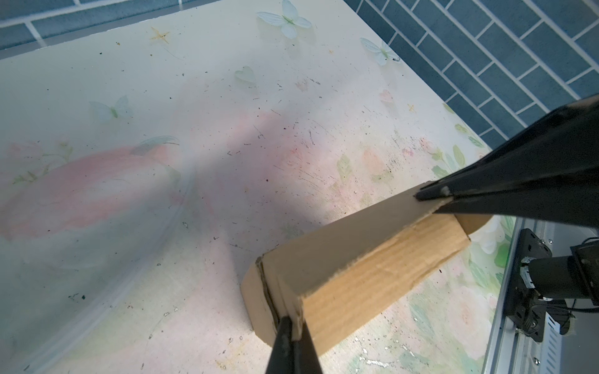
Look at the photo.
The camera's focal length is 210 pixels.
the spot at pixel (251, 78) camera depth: 357mm
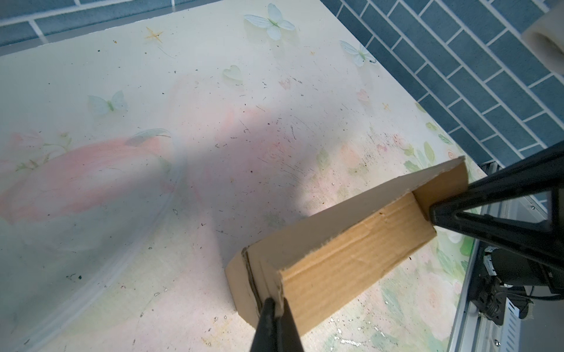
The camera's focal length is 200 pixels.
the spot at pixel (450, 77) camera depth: 515mm
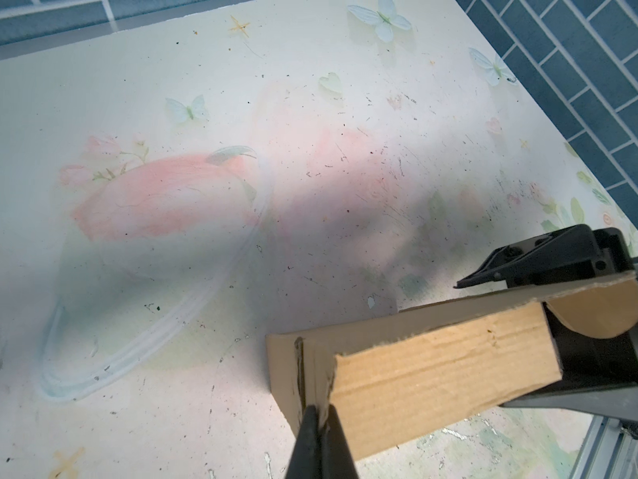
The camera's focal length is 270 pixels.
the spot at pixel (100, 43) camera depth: 314mm
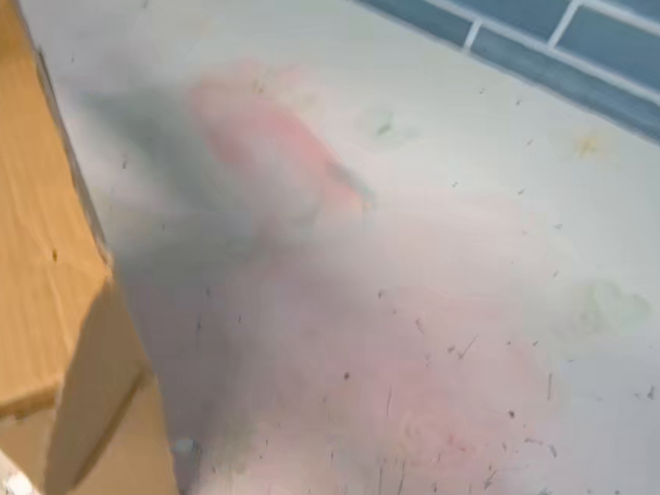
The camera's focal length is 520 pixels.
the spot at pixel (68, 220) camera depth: 154mm
